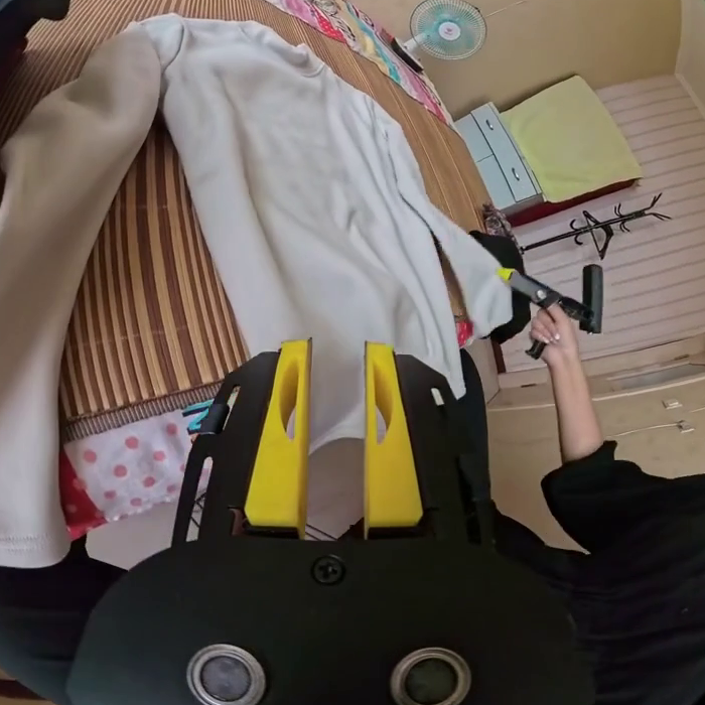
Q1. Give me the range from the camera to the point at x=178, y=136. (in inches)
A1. Approximately 7.9 in

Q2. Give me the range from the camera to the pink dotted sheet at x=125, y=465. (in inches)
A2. Approximately 6.5 in

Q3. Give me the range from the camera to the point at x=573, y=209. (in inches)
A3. Approximately 83.4 in

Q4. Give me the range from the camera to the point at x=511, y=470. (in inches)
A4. Approximately 56.6 in

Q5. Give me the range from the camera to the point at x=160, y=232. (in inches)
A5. Approximately 8.1 in

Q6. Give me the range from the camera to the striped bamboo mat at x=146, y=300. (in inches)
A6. Approximately 7.5 in

